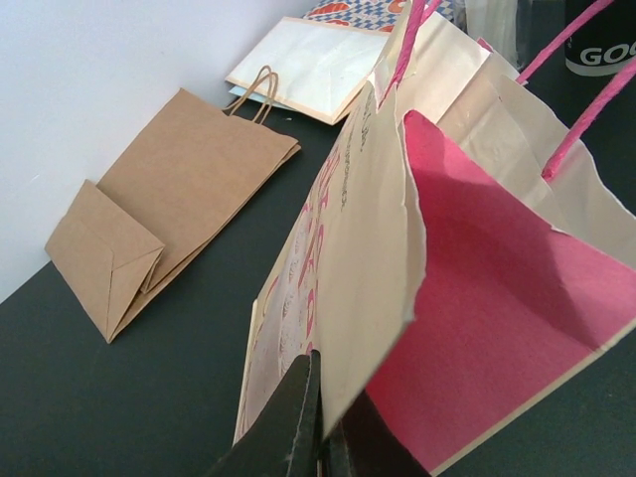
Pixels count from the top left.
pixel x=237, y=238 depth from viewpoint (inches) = 16.8
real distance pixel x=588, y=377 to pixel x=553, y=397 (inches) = 1.0
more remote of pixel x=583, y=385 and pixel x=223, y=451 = pixel x=223, y=451
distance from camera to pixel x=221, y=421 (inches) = 12.0
